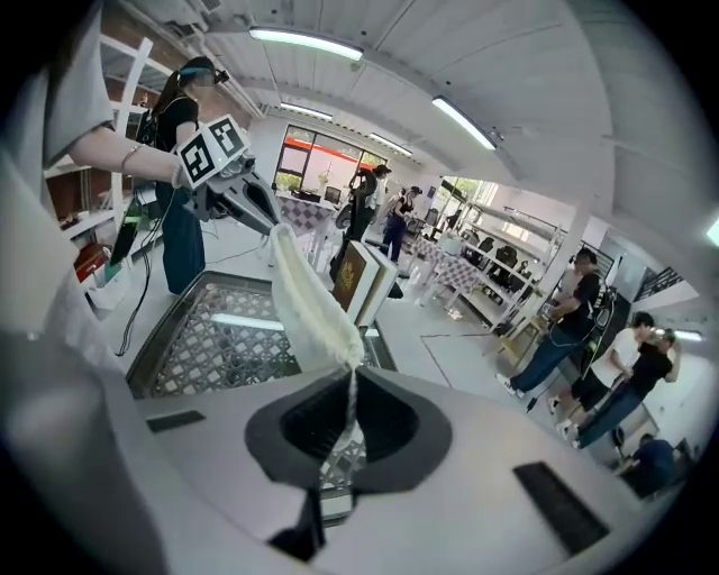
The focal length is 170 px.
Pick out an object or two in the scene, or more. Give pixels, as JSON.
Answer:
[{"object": "drawstring", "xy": [353, 380]}]

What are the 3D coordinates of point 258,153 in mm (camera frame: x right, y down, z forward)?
(-2882, -3810, 3871)

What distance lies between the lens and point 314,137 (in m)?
4.163

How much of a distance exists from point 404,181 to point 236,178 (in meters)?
6.237

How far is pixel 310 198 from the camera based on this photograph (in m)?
1.684

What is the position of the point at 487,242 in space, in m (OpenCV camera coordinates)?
(3.237, -0.997, 3.543)

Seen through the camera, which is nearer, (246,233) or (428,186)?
(246,233)

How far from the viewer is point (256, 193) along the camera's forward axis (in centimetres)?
24.6

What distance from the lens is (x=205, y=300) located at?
1.271ft

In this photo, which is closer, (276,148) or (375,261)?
(375,261)

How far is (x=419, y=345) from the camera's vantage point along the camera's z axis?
5.257 ft

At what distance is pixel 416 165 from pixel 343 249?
18.608 ft

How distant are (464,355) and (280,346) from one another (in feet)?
6.686

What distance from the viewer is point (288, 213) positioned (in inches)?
60.76

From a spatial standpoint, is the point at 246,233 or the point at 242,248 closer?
the point at 242,248

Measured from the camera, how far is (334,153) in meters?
4.538

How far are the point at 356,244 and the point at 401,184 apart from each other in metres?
5.916

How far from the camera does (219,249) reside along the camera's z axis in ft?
5.984
